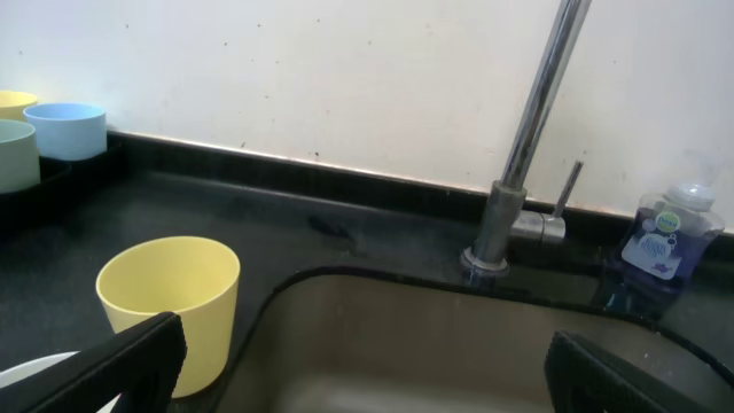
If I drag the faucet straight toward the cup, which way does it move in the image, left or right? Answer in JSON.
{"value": "left"}
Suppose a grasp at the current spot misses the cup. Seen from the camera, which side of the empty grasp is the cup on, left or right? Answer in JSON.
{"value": "left"}
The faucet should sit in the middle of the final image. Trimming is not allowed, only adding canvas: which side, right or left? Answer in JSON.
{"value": "right"}
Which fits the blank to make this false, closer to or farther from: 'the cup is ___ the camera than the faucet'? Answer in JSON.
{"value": "farther from"}
